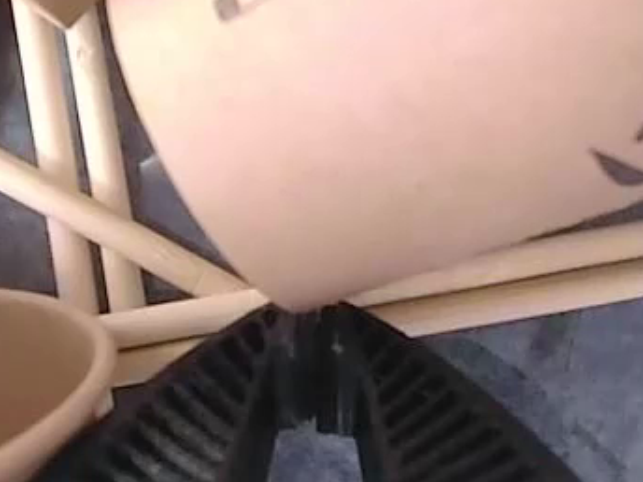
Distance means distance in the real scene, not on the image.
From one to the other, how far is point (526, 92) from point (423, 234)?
0.072 feet

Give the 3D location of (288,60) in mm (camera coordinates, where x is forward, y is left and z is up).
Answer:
(83, 3, 18)

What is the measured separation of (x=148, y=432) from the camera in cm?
10.0

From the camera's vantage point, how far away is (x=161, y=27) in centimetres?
8.9

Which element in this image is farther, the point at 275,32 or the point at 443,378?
the point at 443,378

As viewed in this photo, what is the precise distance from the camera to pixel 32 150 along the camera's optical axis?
14.8 centimetres

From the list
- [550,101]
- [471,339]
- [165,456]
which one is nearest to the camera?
[550,101]

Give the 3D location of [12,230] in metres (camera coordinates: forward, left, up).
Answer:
(0.148, 0.052, 0.002)

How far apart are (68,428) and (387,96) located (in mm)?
51

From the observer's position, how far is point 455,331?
5.40 inches

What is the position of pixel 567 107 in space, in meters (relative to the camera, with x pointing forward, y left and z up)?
(0.078, -0.023, 0.013)

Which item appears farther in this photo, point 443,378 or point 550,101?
point 443,378

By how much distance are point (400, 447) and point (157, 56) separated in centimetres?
5.1

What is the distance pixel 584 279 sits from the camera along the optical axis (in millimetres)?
130

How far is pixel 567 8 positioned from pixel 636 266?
0.068 meters

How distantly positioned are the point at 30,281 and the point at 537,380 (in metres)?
0.086

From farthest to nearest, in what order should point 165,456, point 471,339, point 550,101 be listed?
1. point 471,339
2. point 165,456
3. point 550,101

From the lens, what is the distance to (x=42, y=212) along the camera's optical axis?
5.67 inches

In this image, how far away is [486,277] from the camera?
135mm

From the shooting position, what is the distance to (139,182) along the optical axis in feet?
0.477

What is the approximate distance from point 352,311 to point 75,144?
58mm

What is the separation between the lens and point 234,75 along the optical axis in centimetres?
8.5

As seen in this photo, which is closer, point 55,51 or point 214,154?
point 214,154
